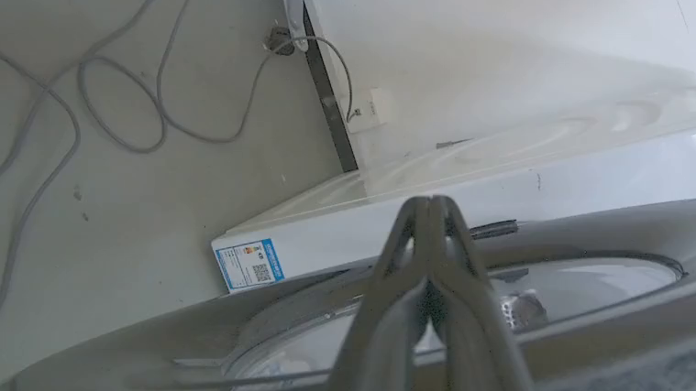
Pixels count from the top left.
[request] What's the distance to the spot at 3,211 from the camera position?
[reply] It's 0.567 m away.
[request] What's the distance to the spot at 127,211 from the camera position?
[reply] It's 0.689 m away.
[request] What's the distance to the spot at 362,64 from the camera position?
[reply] It's 1.166 m away.
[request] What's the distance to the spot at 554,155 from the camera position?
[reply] It's 0.530 m away.
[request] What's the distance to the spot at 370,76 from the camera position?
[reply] It's 1.161 m away.
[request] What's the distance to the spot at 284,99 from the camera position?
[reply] It's 1.045 m away.
